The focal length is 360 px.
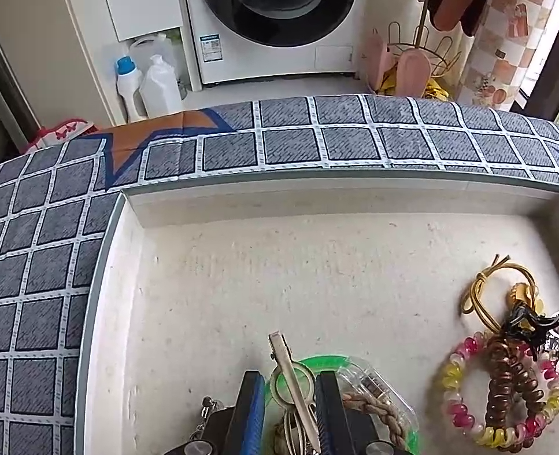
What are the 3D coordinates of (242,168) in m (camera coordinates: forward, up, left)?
(0.241, 0.041, 0.025)

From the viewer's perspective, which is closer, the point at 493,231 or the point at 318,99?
the point at 493,231

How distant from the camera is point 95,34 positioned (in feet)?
2.83

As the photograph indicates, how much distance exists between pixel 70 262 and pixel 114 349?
0.264 ft

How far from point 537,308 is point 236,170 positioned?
0.21 metres

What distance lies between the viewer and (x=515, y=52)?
69.0cm

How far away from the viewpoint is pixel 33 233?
0.22 meters

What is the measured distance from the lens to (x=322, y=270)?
191 mm

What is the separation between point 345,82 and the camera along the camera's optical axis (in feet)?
4.27

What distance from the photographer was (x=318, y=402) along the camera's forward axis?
101mm

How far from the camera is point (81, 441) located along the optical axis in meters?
0.11

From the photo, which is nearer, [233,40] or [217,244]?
[217,244]

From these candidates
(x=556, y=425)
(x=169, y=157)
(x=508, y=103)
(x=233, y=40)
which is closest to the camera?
(x=556, y=425)

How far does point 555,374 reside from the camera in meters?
0.13

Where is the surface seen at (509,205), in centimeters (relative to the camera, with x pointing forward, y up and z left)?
(20.5, 2.1, -15.4)

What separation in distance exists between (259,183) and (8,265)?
0.20 meters

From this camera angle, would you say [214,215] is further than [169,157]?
No

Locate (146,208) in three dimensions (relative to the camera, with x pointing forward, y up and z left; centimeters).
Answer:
(19.9, 1.3, 7.7)

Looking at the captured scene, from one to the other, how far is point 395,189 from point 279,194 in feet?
0.22

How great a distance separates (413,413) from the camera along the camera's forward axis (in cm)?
13.9

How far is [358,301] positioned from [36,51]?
3.325 feet

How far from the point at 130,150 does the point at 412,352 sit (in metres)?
0.24

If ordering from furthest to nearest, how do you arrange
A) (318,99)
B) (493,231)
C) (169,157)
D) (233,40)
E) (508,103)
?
(233,40) > (508,103) > (318,99) > (169,157) > (493,231)
